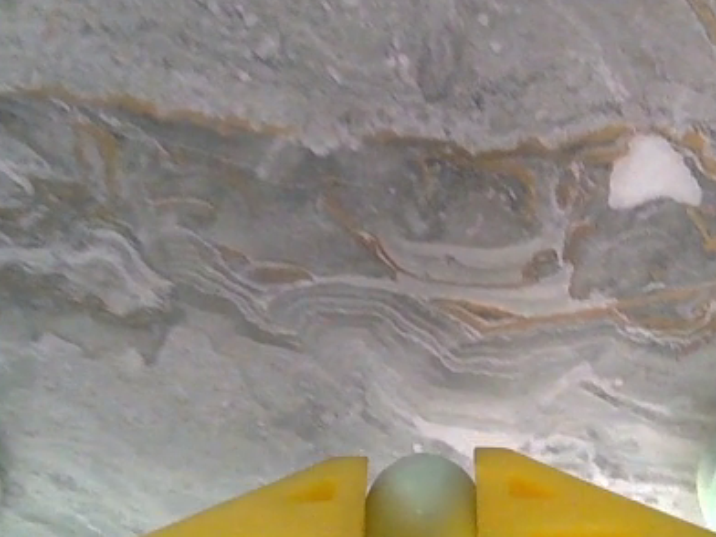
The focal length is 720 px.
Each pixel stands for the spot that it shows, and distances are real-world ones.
Operator: How much distance lies between the spot at pixel (368, 300) and the spot at pixel (488, 128), point to point? Answer in a sentence.
Robot: As the crow flies, the spot at pixel (368, 300) to the spot at pixel (488, 128) is 0.052 m.
Operator: In this picture, how far from the camera is the spot at pixel (488, 128)? Answer in a sentence.
Robot: From the viewpoint of this photo, the spot at pixel (488, 128) is 0.168 m away.
Operator: Give the depth of the spot at pixel (130, 481) relative to the camera. Answer in a sentence.
Robot: In camera coordinates, the spot at pixel (130, 481) has a depth of 0.200 m.
Operator: The spot at pixel (640, 10) closer than 0.09 m to the lens?
Robot: no
Operator: what is distance of the spot at pixel (508, 305) to the camera
Answer in a sentence.
Robot: The spot at pixel (508, 305) is at a depth of 0.176 m.
Operator: Distance of the spot at pixel (368, 300) from the lens? Answer in a sentence.
Robot: The range from the camera to the spot at pixel (368, 300) is 0.181 m.
Operator: The spot at pixel (66, 192): more than 0.07 m from the lens or not?
Robot: yes
Operator: What is the Euclidean distance between the spot at pixel (459, 461) and the spot at pixel (508, 305)? Answer in a sentence.
Robot: Between the spot at pixel (459, 461) and the spot at pixel (508, 305), the distance is 0.043 m.
